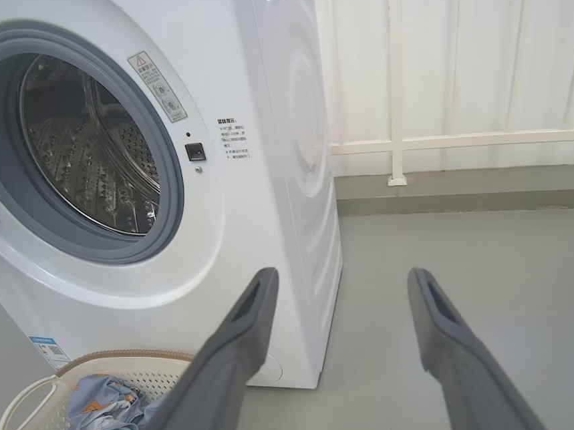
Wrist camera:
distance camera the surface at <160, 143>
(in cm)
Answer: Depth: 43.5 cm.
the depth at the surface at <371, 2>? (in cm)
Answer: I'd estimate 101.9 cm.
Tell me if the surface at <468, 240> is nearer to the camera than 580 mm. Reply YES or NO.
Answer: NO
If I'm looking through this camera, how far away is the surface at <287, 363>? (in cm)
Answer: Its depth is about 55.4 cm.
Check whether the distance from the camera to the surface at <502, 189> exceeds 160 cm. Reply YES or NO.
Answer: NO
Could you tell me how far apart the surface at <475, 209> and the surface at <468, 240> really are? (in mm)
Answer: Approximately 209 mm.
